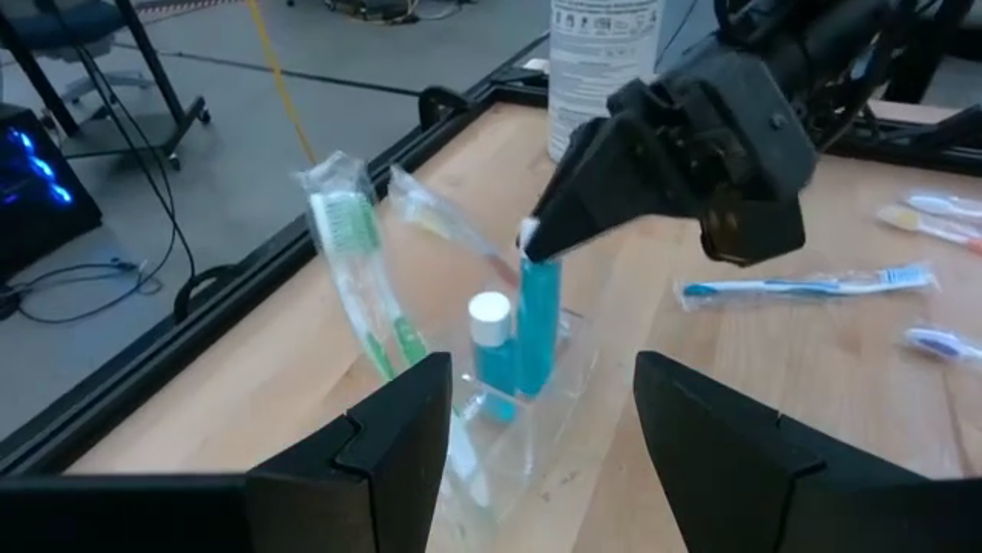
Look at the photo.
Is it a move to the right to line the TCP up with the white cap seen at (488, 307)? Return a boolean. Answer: False
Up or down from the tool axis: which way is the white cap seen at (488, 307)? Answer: Down
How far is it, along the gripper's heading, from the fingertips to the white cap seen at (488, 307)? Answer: About 0.133 m
